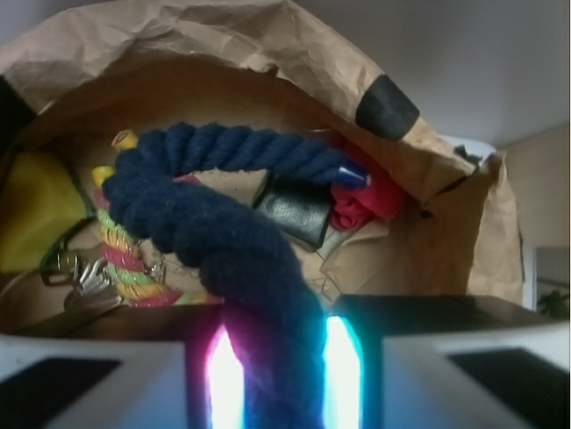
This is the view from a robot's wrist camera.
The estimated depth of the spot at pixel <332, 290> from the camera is 19.5 centimeters.
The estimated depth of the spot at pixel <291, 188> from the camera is 17.2 centimeters.
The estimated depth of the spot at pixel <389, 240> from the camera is 18.9 centimeters.
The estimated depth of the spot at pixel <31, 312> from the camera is 16.8 centimeters.
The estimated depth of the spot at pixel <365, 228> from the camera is 17.6 centimeters.
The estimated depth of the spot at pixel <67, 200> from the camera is 15.1 centimeters.
